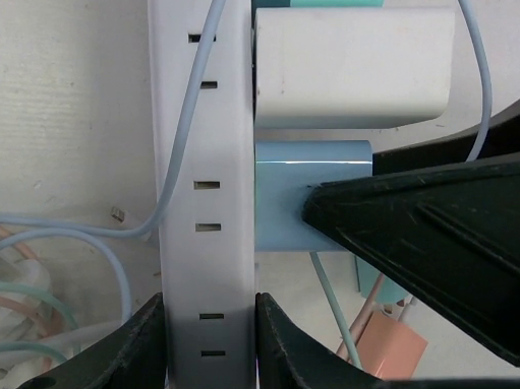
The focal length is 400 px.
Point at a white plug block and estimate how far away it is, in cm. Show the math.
Pixel: (339, 67)
Opposite edges: (256, 68), (450, 68)
Apparent size = 450 − 256 = 194 px
Actual size ≈ 5.4 cm
Depth = focal length × actual size / apparent size = 400 × 5.4 / 194 = 11.1 cm
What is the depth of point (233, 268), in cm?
12.4
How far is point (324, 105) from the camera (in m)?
0.111
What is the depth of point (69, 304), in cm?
17.2
